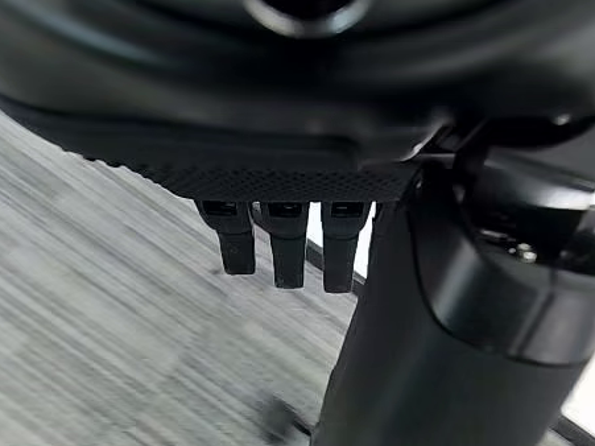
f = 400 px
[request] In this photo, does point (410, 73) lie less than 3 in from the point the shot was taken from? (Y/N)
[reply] Y.
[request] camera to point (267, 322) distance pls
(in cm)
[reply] 59.4 cm.
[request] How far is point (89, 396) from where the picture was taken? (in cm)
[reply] 56.0 cm.
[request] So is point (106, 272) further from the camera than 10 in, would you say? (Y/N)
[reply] Y.
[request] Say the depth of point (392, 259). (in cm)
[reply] 6.1 cm.
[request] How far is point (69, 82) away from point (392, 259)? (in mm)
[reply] 48 mm.
